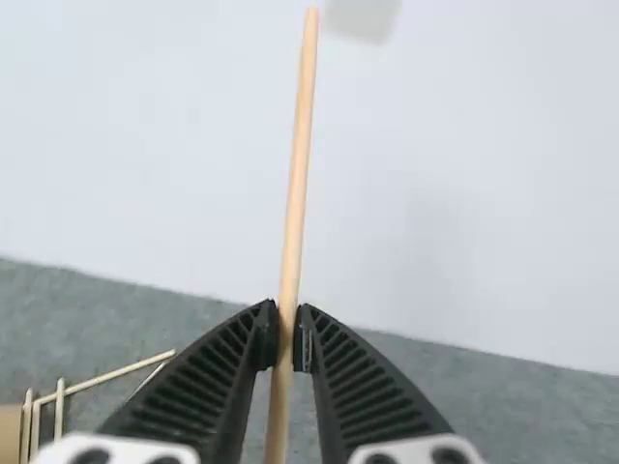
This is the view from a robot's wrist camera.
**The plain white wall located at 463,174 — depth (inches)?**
16.7 in.

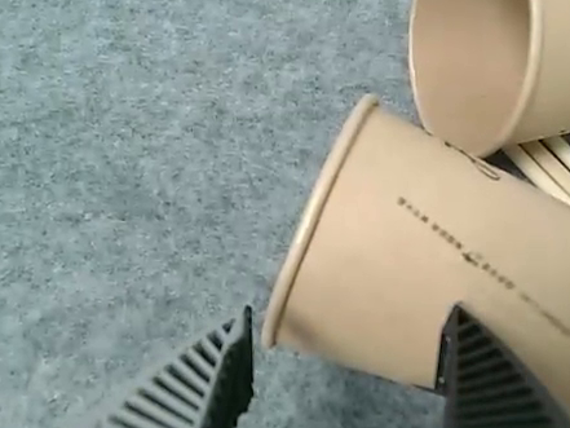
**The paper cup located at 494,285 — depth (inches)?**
4.9 in.

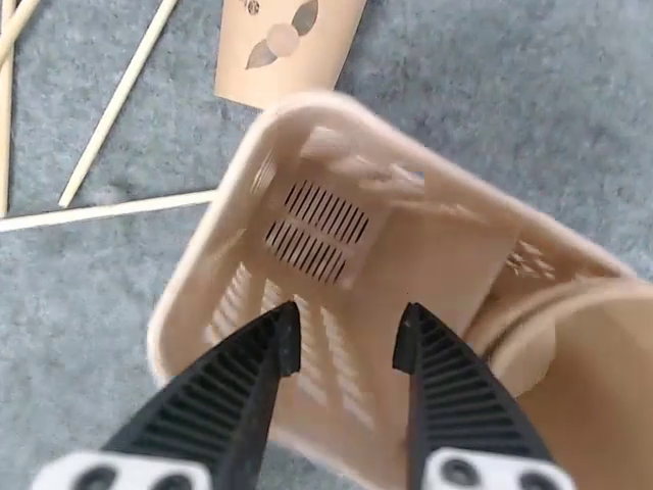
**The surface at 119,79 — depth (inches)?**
9.5 in.

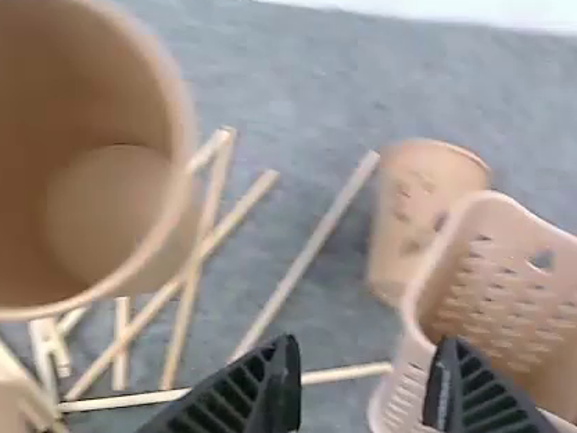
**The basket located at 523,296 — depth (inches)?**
10.8 in.

